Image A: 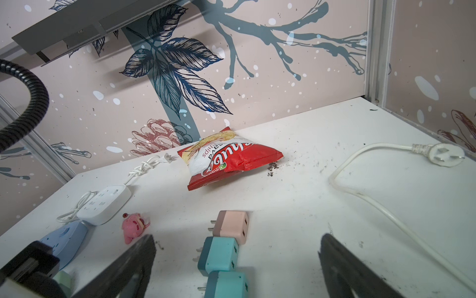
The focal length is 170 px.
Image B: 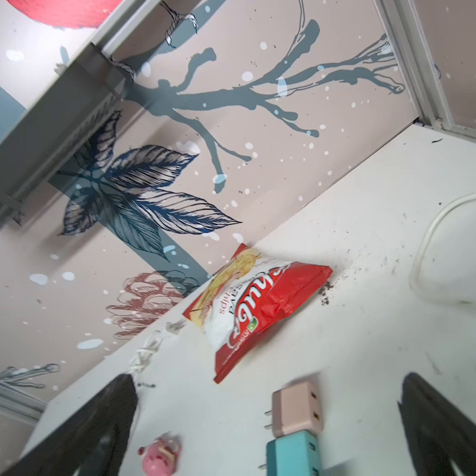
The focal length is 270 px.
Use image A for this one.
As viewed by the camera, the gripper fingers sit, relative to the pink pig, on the right.
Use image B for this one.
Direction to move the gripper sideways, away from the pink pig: right.
